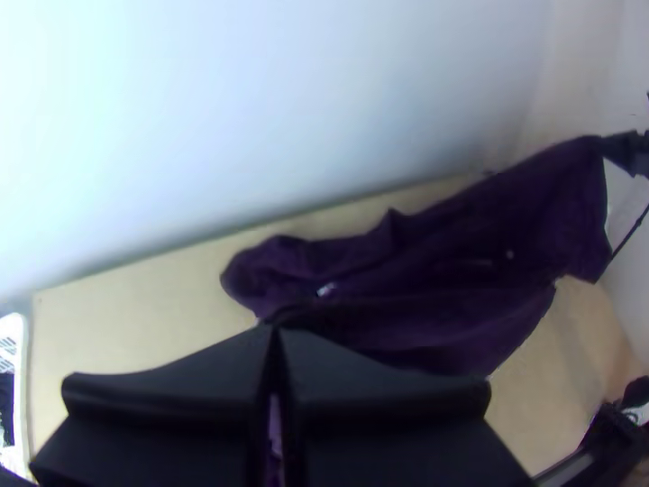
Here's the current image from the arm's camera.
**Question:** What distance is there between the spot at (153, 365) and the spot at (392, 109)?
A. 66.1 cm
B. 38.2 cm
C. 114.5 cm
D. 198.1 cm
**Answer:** A

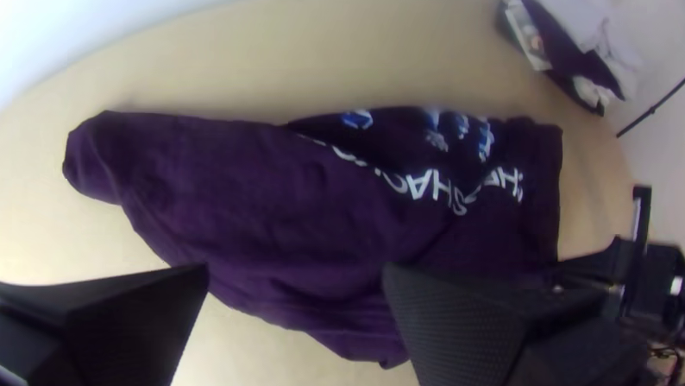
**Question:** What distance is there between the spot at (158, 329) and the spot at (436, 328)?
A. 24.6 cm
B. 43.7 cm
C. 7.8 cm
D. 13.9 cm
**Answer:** C

